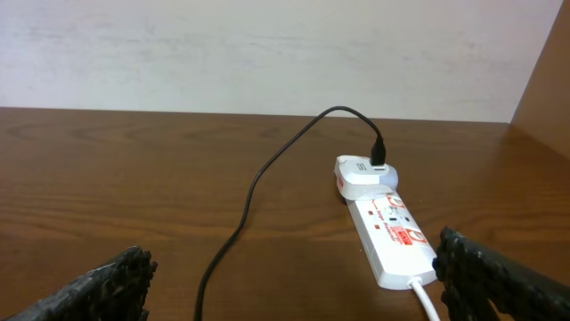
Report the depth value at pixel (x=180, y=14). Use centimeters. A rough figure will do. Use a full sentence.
Relative to the camera, pixel (x=180, y=14) sits at a depth of 52 centimeters.
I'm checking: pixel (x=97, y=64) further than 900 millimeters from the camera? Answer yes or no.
no
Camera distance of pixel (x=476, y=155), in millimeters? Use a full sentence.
From where the picture was taken, pixel (x=476, y=155) is about 510 millimeters away.
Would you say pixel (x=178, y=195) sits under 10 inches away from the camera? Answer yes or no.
no
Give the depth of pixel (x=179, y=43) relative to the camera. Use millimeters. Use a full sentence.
In this image, the depth of pixel (x=179, y=43) is roughly 540 millimeters.
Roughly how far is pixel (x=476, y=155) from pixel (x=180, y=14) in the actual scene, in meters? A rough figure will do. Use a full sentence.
The real-world distance between pixel (x=476, y=155) and pixel (x=180, y=14) is approximately 0.59 meters.
